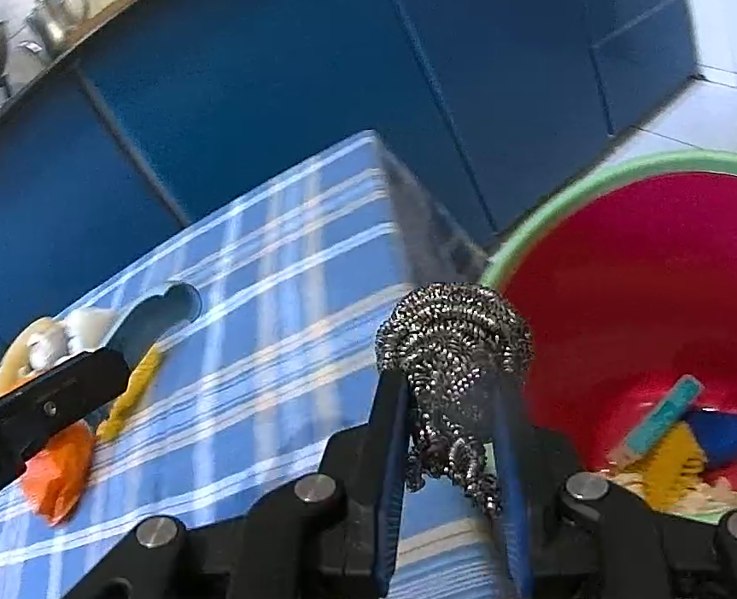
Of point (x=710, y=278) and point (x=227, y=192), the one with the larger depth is point (x=227, y=192).
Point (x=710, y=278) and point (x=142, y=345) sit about 357 millimetres from each other.
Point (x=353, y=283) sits 334 millimetres from the camera.
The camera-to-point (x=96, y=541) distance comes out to 289 millimetres.
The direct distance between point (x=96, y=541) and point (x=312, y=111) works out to 672 millimetres.
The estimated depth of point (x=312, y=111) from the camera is 779 millimetres.
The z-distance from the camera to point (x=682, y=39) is 1035 millimetres.
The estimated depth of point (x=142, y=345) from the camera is 198 millimetres.
